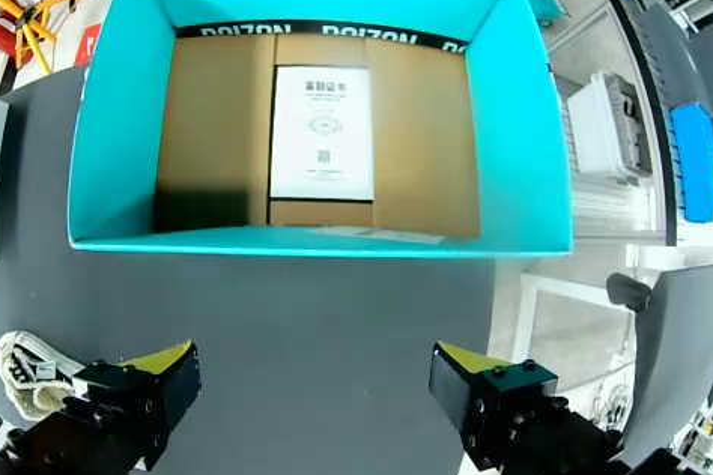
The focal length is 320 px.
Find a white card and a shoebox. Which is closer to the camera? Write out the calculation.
White card: pixel (322, 133), depth: about 34.7 cm
Shoebox: pixel (130, 77), depth: about 25.0 cm
Comparison: 25.0 < 34.7
Closer to the camera: shoebox
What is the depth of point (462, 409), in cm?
8.3
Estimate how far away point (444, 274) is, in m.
0.35
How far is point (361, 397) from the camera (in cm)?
35.4
